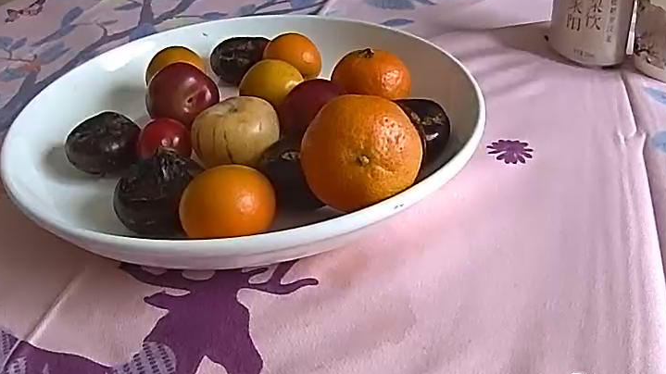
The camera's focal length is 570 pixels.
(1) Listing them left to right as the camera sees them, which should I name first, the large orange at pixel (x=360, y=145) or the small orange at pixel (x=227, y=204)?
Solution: the small orange
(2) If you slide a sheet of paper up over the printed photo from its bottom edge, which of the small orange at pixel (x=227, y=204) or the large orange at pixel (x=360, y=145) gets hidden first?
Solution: the small orange
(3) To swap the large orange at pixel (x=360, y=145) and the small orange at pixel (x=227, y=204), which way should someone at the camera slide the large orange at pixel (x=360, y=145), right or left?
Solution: left
